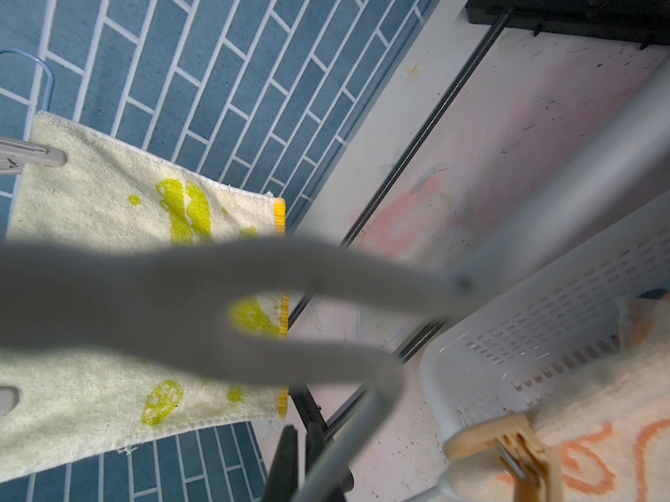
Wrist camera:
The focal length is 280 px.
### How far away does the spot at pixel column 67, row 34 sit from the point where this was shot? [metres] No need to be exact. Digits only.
0.28

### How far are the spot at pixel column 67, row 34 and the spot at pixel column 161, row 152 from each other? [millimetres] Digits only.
140

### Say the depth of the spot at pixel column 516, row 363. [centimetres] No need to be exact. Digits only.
30

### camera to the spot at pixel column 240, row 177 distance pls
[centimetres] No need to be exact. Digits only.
48

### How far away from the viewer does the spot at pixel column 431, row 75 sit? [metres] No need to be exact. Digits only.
0.46

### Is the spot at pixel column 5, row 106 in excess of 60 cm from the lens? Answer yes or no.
No

